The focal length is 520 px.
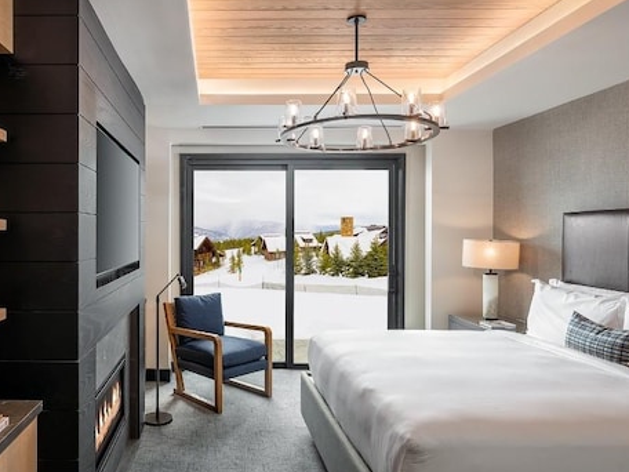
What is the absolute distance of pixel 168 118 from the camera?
4.37 meters

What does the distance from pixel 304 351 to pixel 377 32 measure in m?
3.24

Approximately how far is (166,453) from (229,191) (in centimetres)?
266

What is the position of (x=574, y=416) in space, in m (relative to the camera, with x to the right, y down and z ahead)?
(0.97, 0.67, 1.98)

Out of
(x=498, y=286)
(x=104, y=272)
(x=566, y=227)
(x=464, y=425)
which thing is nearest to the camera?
(x=464, y=425)

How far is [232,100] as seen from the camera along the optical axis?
13.0ft

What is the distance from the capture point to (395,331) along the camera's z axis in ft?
11.8

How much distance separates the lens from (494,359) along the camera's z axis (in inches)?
112

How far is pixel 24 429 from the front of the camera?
5.56ft

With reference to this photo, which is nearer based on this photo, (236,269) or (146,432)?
(146,432)

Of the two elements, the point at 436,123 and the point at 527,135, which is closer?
the point at 436,123

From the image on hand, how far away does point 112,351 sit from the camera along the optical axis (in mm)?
2735

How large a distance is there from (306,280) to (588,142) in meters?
2.76

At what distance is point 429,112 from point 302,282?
8.68 feet

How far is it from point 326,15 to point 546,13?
120cm

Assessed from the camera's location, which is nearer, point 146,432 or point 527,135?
point 146,432

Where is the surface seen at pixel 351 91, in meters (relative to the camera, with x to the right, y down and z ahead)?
(0.20, -0.78, 2.82)

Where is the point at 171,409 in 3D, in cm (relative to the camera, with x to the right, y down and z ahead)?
(-111, 135, 400)

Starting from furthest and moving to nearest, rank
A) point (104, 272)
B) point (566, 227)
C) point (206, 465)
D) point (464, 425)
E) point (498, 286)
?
point (498, 286) > point (566, 227) > point (206, 465) > point (104, 272) > point (464, 425)

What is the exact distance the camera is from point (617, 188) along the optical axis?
3.43 m

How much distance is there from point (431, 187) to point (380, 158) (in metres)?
0.60

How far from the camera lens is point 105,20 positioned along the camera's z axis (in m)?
2.32

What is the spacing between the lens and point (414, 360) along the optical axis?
2.81 m
